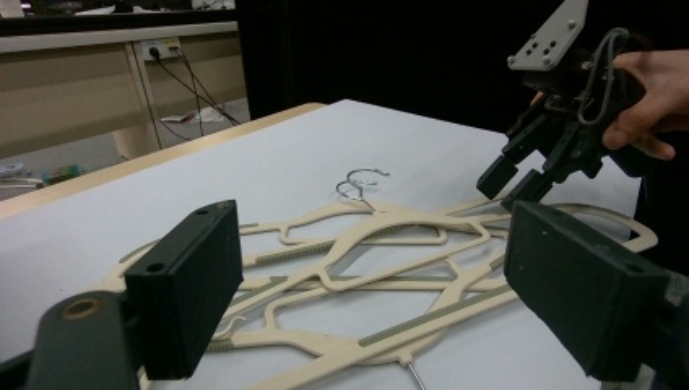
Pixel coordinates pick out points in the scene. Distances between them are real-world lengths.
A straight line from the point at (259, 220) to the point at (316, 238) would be 6.6 cm long.
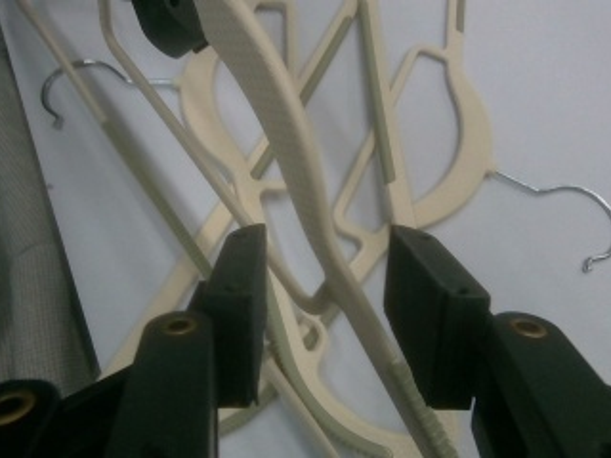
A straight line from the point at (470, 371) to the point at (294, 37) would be 25.6 cm long.
